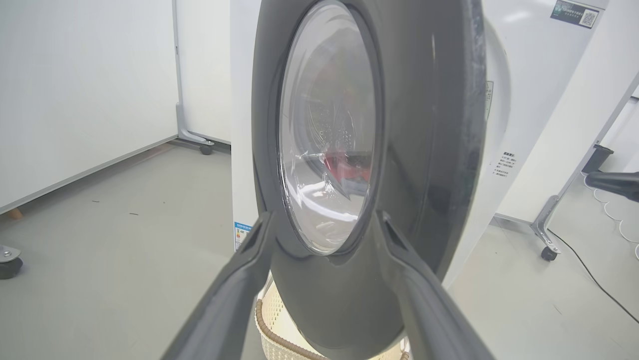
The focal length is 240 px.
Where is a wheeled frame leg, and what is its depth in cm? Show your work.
Pixel: (540, 225)
Edges: (544, 205), (546, 259)
Size in the image = sqrt((546 - 544)^2 + (259 - 205)^2) = 54 px
True size: about 24.1 cm
Depth = focal length * true size / size in the image = 240 * 24.1 / 54 = 107.1 cm
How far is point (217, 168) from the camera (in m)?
1.163
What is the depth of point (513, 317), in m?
0.707
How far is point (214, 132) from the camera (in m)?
1.235
